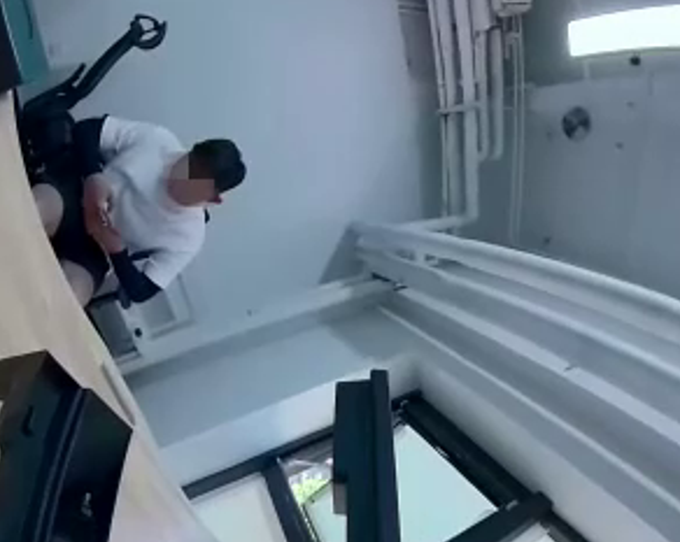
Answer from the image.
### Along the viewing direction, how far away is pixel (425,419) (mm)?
1558 mm from the camera.

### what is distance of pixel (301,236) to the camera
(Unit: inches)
100.2 in or so.

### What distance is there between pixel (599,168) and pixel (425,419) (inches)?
It's about 75.5 in.

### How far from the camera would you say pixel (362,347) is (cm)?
I'd say 188.0 cm.

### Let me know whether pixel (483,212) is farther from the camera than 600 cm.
no

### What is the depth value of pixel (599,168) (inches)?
77.6 in.

